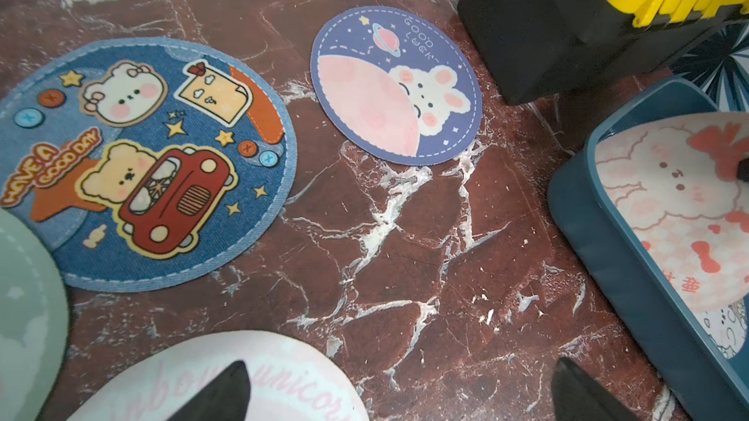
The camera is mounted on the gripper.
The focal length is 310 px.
Tapping the bunny coaster at <706, 221> on its right edge sends it which way, toward the centre or away from the centre of the image? toward the centre
To push the bear-car coaster at <135, 151> off the nearer of the photo's left and right edges, which side of it do I poke, left or right? right
